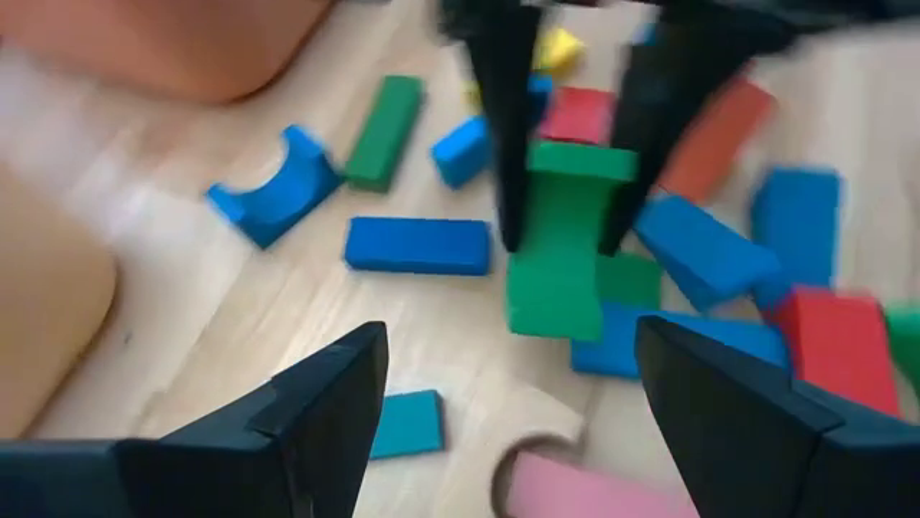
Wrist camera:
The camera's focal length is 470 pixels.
Prompt: Check the length of the blue block seen at <442, 246>. A rough figure will do.
Response: About 7 cm

Prompt: In terms of distance to the camera, which is greater: the blue block seen at <442, 246> or the red block seen at <831, 323>?
Response: The blue block

Prompt: How wide must the gripper open to fit around the blue block seen at <442, 246>? A rough figure will do.
Response: About 3 cm

Prompt: For the log: distance between the red block seen at <831, 323> and the blue block seen at <442, 246>? A rough figure will do.
Response: About 16 cm

